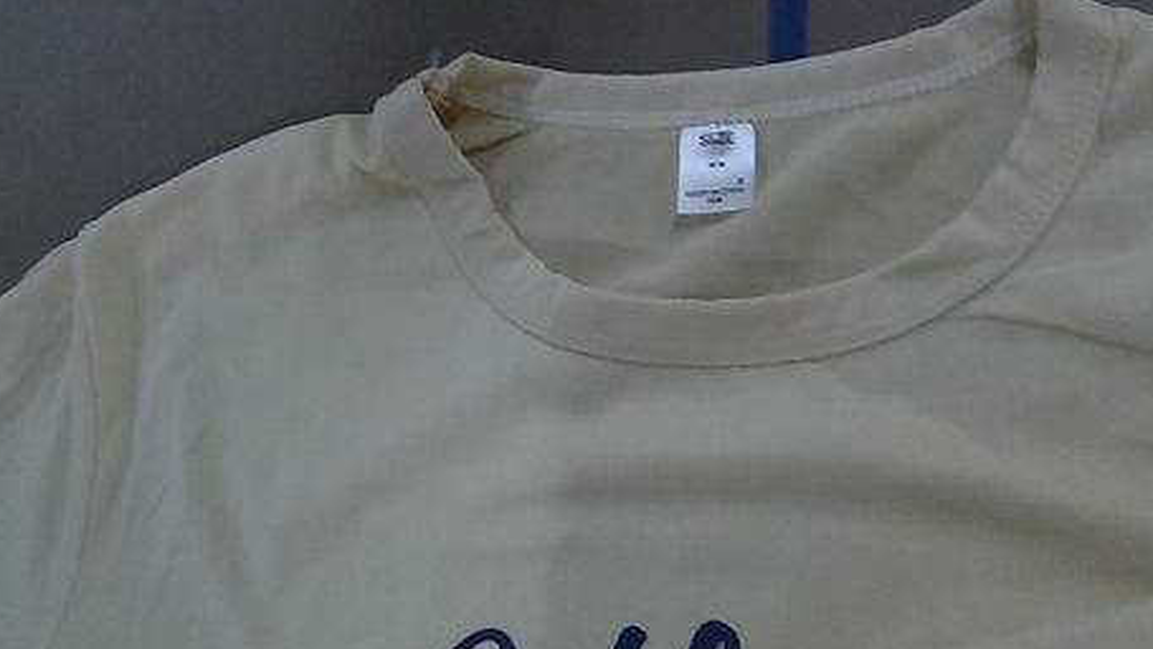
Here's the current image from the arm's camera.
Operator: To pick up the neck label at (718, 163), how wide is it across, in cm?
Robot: 2.2
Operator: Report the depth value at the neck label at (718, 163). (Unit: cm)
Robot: 31.6
